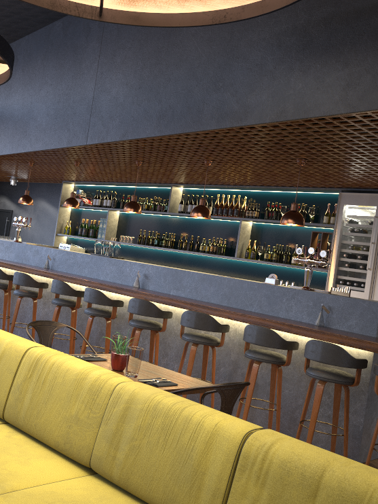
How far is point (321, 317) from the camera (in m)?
5.475
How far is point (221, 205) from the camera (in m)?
9.008
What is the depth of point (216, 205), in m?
9.077
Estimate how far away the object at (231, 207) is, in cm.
890.3
